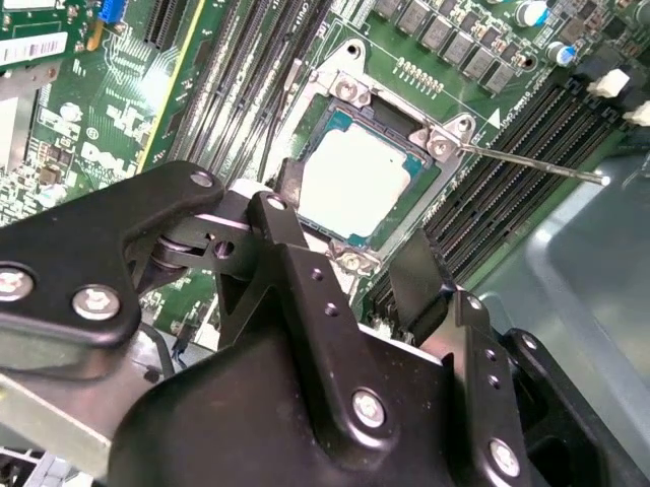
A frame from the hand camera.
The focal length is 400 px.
camera range to point (279, 27) (cm): 15
estimated depth of point (584, 342) (cm): 15
camera-to-point (405, 455) distance (cm): 7
camera depth of point (440, 57) (cm): 16
point (86, 236) distance from viewpoint (cm): 7
point (480, 48) z distance from camera (cm): 15
depth at point (597, 273) (cm): 16
